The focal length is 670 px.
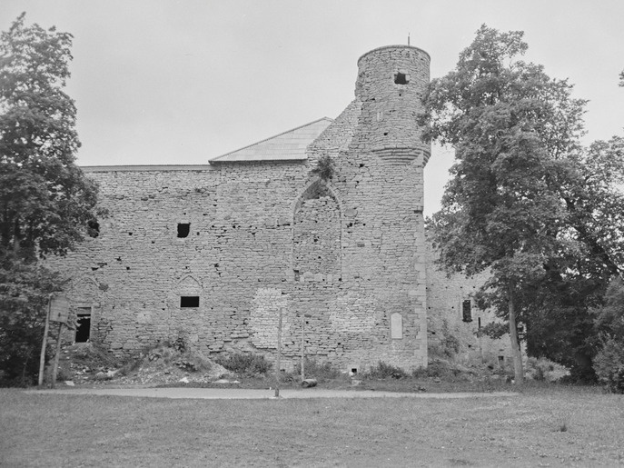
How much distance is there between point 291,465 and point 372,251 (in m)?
15.4

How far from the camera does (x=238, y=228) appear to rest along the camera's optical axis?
2606 cm

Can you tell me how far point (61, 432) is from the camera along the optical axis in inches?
467

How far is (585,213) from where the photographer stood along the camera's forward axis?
70.1 feet

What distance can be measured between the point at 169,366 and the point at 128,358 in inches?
140

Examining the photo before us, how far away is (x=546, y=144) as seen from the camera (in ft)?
70.8

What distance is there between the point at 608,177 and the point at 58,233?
1755 cm

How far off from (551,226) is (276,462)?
13.2 metres

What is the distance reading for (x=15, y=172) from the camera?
65.0ft

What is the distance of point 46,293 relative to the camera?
19533 millimetres

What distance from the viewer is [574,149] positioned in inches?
861

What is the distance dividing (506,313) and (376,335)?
15.4 ft

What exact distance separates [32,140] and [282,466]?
14.8 meters

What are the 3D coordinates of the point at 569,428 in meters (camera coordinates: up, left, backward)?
(-3.63, -4.82, -12.34)

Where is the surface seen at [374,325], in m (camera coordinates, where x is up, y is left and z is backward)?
(-3.37, -2.30, -24.42)

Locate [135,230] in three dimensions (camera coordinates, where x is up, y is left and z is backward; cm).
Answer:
(14, 697, -2657)

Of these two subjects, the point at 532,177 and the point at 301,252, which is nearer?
the point at 532,177

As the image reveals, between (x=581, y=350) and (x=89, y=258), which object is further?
(x=89, y=258)

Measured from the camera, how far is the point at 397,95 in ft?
85.5

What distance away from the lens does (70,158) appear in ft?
69.9

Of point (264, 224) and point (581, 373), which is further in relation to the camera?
point (264, 224)
